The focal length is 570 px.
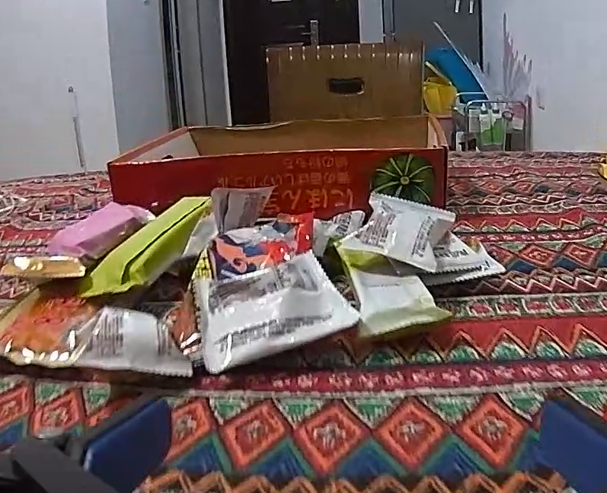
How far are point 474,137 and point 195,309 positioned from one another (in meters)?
1.930

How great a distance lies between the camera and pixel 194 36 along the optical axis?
4.122 meters

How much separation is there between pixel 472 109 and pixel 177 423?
6.514ft

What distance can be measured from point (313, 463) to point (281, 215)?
1.048 ft

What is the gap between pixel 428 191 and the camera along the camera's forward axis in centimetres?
49.4

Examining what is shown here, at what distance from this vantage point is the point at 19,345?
315 millimetres

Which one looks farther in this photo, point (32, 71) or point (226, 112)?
point (226, 112)

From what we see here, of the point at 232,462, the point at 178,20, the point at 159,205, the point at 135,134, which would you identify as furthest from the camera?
the point at 178,20

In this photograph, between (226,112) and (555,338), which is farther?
(226,112)

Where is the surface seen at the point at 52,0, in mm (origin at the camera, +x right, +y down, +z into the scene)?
(-1380, -1328, 2657)

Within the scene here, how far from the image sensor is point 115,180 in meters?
0.537

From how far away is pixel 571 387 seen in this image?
25.0 centimetres

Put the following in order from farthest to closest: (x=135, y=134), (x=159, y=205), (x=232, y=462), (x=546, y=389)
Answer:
(x=135, y=134), (x=159, y=205), (x=546, y=389), (x=232, y=462)

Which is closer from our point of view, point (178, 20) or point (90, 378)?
point (90, 378)

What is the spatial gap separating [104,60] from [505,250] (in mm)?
2801

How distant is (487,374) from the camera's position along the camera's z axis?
270 mm

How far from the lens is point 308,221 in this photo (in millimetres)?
402

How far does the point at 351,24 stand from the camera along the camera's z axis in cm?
459.2

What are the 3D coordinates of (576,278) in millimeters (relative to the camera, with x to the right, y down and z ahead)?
(191, 21, 367)

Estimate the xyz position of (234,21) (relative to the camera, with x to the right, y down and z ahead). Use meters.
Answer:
(-0.634, -1.963, 4.679)

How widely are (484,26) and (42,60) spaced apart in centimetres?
241.3

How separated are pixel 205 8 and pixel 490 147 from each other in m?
3.188

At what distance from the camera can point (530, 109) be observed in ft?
6.589
